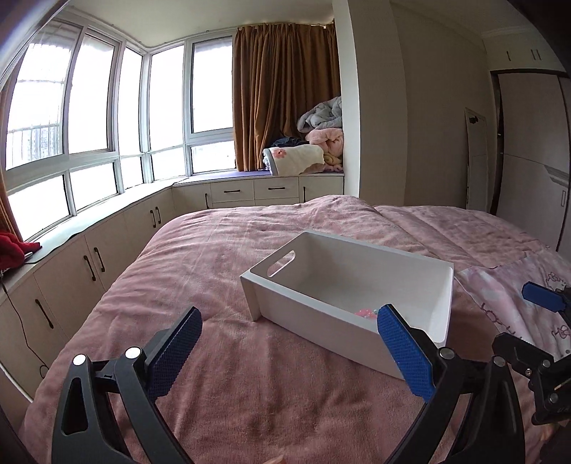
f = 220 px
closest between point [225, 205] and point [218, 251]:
point [218, 251]
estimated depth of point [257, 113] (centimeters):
174
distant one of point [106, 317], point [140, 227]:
point [140, 227]
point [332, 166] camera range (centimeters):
171
